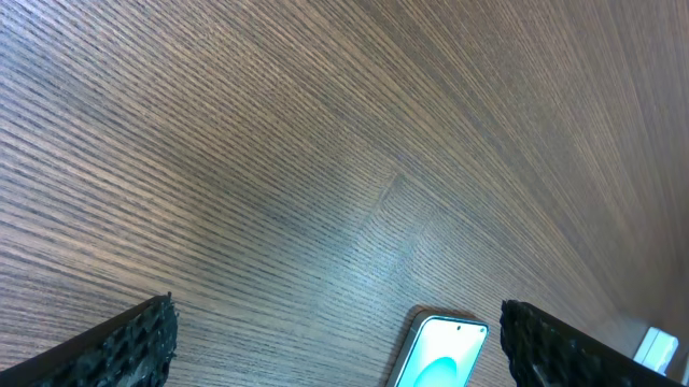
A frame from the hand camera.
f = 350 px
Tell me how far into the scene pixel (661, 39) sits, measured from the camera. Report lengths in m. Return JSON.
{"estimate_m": 0.296}
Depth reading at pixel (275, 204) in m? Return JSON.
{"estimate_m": 0.147}
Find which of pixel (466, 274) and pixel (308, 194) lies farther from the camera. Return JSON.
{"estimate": "pixel (466, 274)"}
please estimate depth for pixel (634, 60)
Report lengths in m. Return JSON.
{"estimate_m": 0.281}
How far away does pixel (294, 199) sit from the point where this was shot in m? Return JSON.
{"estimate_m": 0.151}
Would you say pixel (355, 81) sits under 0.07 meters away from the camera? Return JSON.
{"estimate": false}
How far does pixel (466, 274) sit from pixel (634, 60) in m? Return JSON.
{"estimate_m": 0.230}
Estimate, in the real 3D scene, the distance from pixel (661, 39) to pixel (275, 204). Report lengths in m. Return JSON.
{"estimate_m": 0.362}
